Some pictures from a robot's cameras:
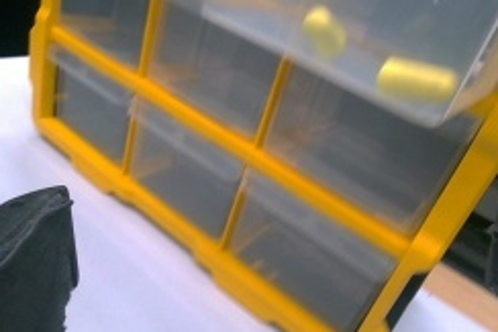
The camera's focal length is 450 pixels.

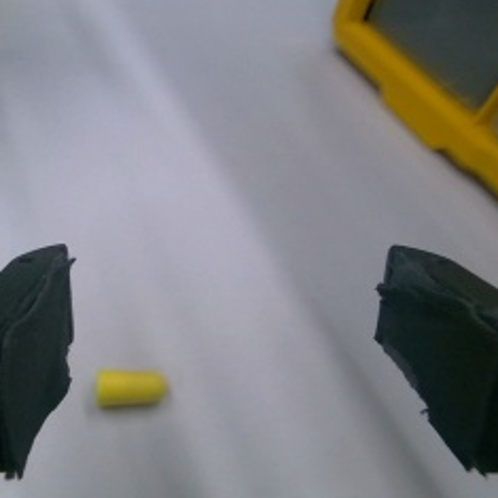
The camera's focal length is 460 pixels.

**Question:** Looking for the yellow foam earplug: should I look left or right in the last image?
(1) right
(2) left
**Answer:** (2) left

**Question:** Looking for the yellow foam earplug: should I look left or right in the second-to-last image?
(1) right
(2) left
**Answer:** (1) right

